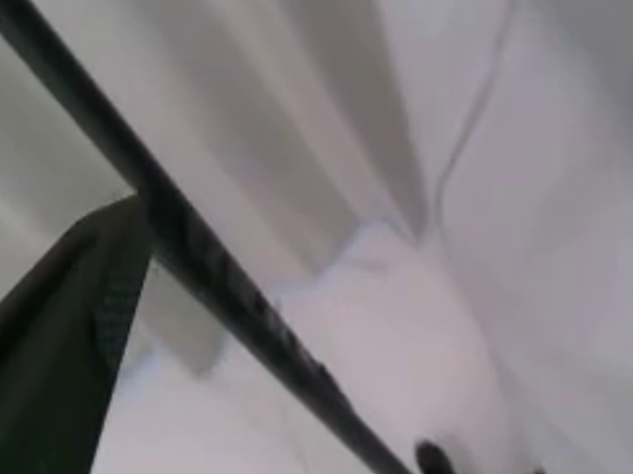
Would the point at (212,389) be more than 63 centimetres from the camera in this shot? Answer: Yep.
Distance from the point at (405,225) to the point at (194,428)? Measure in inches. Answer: 17.9 inches.
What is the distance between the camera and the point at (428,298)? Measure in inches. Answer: 50.8 inches.
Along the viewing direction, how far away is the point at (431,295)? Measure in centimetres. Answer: 129.2 centimetres.
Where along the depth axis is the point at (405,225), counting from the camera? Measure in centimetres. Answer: 134.0 centimetres.
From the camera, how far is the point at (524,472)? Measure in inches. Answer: 41.9 inches.
